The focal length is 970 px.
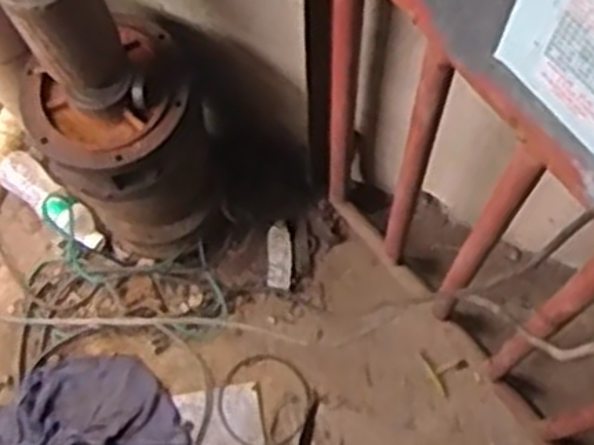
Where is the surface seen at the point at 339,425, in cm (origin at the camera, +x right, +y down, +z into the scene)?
(6.7, 31.7, 154.7)

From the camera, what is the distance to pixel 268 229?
5.288 ft

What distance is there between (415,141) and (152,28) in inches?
17.24

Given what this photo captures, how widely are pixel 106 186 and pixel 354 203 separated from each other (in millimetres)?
512

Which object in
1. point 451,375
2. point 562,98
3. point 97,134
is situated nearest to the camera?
point 562,98

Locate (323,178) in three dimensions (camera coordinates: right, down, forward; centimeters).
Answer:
(4.1, -6.9, 151.7)

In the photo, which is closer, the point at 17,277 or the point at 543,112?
the point at 543,112

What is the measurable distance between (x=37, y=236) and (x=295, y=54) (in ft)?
2.149

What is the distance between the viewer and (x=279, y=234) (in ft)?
5.296

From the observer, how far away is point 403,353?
1.561 metres

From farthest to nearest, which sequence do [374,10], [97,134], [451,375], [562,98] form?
[451,375] → [97,134] → [374,10] → [562,98]

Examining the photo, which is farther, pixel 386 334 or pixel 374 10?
pixel 386 334

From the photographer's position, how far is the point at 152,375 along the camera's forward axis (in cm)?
156.5

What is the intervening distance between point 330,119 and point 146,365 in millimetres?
539

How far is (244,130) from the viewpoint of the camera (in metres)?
1.486

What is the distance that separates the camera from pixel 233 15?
48.26 inches

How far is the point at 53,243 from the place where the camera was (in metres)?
1.625

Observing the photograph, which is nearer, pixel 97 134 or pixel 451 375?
pixel 97 134

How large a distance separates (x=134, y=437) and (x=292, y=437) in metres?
0.246

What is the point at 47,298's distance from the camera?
160.6cm

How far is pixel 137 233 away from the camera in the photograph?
1.522 m

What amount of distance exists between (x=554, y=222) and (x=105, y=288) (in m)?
0.721

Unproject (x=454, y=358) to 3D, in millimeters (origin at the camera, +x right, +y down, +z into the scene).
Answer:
(248, 215, 1547)
